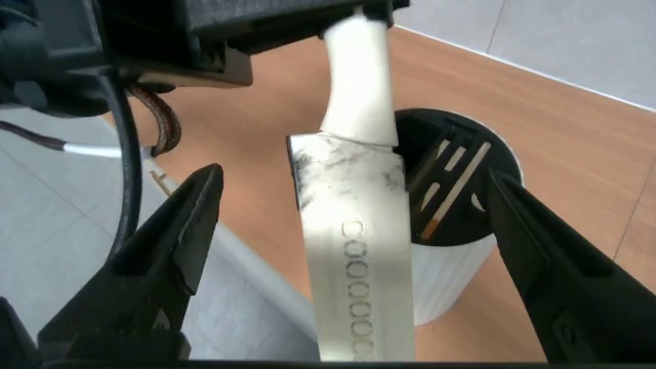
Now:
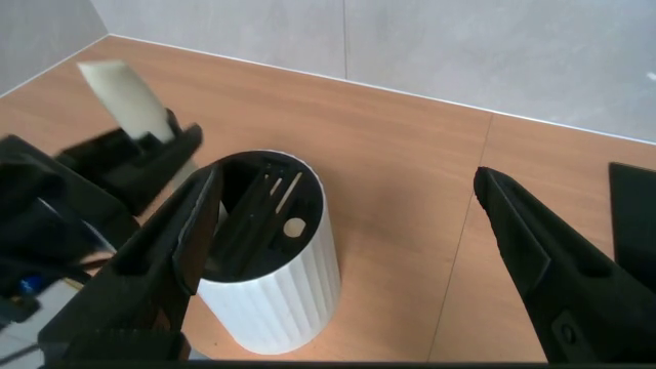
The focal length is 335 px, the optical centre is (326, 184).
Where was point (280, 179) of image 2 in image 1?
[462, 148]
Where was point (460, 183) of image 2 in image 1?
[622, 195]
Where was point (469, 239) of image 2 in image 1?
[628, 259]
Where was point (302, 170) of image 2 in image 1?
[493, 141]
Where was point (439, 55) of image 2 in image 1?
[628, 38]
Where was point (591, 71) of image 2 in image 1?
out of view
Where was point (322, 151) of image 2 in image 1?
hidden
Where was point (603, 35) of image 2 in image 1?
out of view
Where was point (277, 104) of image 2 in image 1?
[406, 70]
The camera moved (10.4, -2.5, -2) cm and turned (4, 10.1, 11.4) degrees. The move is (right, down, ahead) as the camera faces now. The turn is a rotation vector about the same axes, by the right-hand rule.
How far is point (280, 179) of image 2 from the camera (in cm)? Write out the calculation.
Same point in image 1: (462, 148)
Lens distortion: small
With the camera's turn undone = (462, 148) rotated by (-4, -10.1, -11.4) degrees = (390, 154)
Parallax in x = 390 − 280 = 110 px
Pixels from centre = 390 − 326 = 64 px
Depth = (focal length × move right − pixels from centre × move ahead) / parallax = (335 × 10.4 − 64 × (-2)) / 110 = (3484 − (-128)) / 110 = 3612 / 110 = 32.8 cm
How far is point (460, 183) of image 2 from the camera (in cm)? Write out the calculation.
Same point in image 1: (622, 195)
Lens distortion: small
With the camera's turn undone = (622, 195) rotated by (-4, -10.1, -11.4) degrees = (529, 169)
Parallax in x = 529 − 460 = 69 px
Pixels from centre = 529 − 326 = 203 px
Depth = (focal length × move right − pixels from centre × move ahead) / parallax = (335 × 10.4 − 203 × (-2)) / 69 = (3484 − (-406)) / 69 = 3890 / 69 = 56.4 cm
